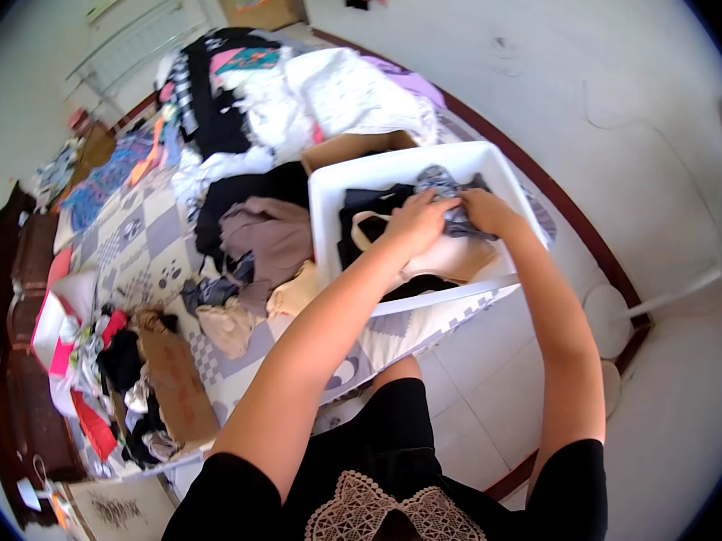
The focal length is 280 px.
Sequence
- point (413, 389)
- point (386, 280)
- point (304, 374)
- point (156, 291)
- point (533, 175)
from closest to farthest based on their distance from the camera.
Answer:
point (304, 374) → point (386, 280) → point (413, 389) → point (156, 291) → point (533, 175)

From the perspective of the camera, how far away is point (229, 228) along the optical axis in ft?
2.122

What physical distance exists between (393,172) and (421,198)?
0.295ft

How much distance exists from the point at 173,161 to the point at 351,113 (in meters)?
0.788

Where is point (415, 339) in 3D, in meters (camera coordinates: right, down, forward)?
(0.130, 0.164, 0.639)

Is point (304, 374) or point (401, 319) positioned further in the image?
point (401, 319)

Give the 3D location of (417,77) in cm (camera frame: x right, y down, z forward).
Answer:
(22.1, -73.0, 85.2)

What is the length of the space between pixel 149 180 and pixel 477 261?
128.9 centimetres

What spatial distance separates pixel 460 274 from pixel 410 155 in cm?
24.6

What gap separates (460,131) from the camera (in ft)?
2.912

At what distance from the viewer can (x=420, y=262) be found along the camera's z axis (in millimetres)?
440

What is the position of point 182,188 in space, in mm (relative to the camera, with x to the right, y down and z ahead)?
(-686, -316, 880)

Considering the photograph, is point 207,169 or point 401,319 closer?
point 401,319

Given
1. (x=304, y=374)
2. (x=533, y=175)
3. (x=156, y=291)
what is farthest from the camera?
(x=533, y=175)

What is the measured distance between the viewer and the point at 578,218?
1.060m

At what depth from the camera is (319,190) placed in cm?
46.9

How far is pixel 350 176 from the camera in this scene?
49.7cm

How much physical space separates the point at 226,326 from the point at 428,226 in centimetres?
55.1

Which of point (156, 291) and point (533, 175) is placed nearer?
point (156, 291)

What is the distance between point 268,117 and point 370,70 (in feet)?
1.293

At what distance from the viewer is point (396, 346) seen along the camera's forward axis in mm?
640

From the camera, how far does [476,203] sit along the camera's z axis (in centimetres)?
41.8

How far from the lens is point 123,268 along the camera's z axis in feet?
2.732
